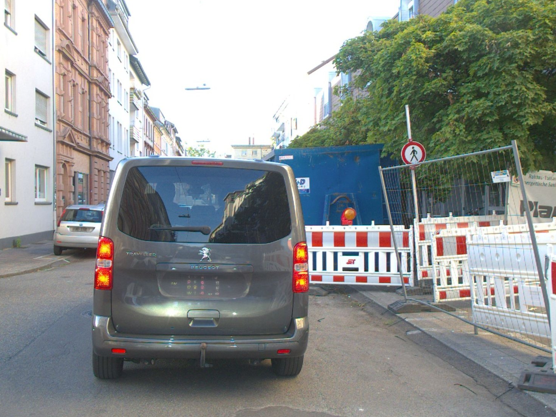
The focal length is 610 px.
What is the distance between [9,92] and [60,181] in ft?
19.7

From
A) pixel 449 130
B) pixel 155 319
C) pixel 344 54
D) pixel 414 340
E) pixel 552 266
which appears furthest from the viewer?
pixel 344 54

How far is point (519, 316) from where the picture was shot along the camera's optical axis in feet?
21.3

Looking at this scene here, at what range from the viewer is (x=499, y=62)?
376 inches

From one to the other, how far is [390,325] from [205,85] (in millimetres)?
26048

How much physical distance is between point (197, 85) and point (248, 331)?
1138 inches

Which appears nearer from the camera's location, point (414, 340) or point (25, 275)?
point (414, 340)

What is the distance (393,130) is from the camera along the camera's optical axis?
12.8 m

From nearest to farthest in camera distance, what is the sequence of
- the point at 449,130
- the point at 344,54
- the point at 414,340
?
the point at 414,340 < the point at 449,130 < the point at 344,54

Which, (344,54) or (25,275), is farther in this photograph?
(25,275)

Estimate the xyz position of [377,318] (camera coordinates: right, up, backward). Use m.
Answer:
(1.39, -1.47, -8.67)

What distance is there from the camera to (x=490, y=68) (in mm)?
9614

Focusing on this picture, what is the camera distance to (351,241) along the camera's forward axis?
10.8m

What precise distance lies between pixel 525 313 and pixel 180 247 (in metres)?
3.71

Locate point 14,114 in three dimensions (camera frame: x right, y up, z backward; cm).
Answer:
(-911, 308, -2083)

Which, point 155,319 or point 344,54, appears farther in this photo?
point 344,54

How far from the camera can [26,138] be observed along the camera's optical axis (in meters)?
21.9

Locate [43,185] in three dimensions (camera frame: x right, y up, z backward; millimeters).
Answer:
(-9822, 906, -25283)

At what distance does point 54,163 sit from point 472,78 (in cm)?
1941

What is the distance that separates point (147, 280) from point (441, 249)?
5.18 metres

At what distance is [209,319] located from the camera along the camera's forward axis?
196 inches

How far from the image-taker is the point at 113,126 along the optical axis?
135ft

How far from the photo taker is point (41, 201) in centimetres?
2447
